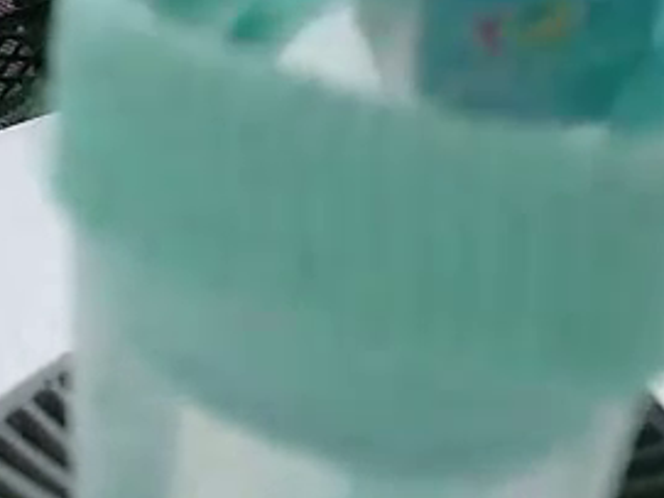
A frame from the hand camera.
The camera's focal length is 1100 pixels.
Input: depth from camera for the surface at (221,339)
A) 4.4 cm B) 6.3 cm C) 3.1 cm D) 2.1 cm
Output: B)
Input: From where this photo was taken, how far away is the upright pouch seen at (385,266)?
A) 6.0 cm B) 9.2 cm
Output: A)
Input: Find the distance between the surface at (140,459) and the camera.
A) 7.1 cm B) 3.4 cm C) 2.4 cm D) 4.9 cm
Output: A)
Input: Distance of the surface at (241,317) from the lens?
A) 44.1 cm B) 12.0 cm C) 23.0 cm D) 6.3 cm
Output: D)
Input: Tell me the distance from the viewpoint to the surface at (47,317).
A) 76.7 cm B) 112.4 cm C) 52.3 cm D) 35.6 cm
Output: D)
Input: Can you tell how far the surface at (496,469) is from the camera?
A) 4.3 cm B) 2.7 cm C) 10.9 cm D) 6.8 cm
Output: D)
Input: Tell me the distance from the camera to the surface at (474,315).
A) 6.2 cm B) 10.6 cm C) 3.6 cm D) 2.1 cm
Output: A)
